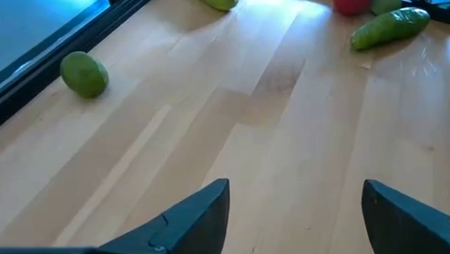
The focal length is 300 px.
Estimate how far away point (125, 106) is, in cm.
36.3
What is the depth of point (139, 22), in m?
0.47
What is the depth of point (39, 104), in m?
0.35
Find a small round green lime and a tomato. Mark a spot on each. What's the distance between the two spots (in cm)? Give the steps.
Small round green lime: at (83, 72), depth ≈ 34.3 cm
Tomato: at (356, 5), depth ≈ 50.4 cm
Offset across the image ≈ 39.9 cm
Depth offset = 50.4 - 34.3 = 16.1 cm
Straight-line distance = sqrt(offset across the image^2 + depth offset^2) = sqrt(39.9^2 + 16.1^2) = 43.0 cm
